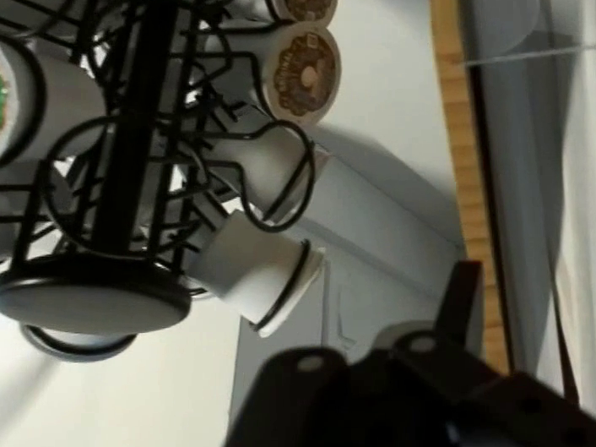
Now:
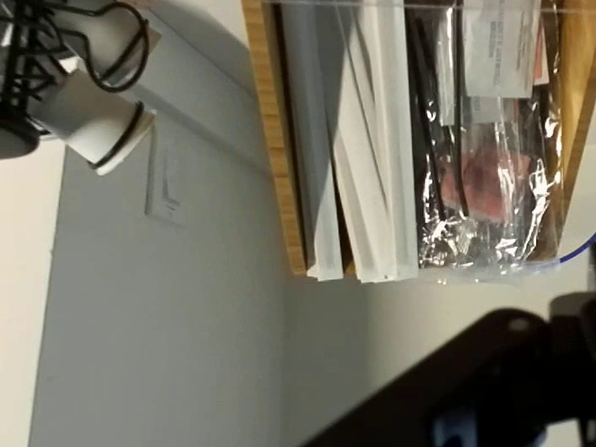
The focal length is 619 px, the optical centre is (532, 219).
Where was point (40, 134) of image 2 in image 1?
[194, 294]
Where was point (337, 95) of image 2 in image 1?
[559, 201]
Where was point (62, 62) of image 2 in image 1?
[225, 203]
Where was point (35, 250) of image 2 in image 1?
[216, 411]
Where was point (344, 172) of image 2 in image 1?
[569, 309]
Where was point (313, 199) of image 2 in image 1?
[530, 349]
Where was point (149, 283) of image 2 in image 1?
hidden
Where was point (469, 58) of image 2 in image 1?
out of view
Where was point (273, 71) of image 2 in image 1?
[479, 172]
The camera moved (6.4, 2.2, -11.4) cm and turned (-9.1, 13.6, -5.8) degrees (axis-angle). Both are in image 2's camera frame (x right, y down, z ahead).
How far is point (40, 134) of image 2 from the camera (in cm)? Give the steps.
In image 1: (194, 294)
Lens distortion: small
Corrected for the turn = (194, 294) rotated by (9.1, -13.6, 5.8) degrees = (-31, 150)
Disparity in x = -31 − 40 = -71 px
Pixels from centre = -31 − 532 = -563 px
Depth = (focal length × move right − pixels from centre × move ahead) ÷ disparity = (619 × 6.4 − (-563) × (-11.4)) ÷ (-71) = (3961.6 − 6418.2) ÷ (-71) = -2456.6 ÷ (-71) = 34.6 cm
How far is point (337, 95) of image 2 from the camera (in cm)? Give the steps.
In image 1: (559, 201)
Lens distortion: small
Corrected for the turn = (559, 201) rotated by (9.1, -13.6, 5.8) degrees = (417, 95)
Disparity in x = 417 − 337 = 80 px
Pixels from centre = 417 − 532 = -115 px
Depth = (focal length × move right − pixels from centre × move ahead) ÷ disparity = (619 × 6.4 − (-115) × (-11.4)) ÷ 80 = (3961.6 − 1311) ÷ 80 = 2650.6 ÷ 80 = 33.1 cm
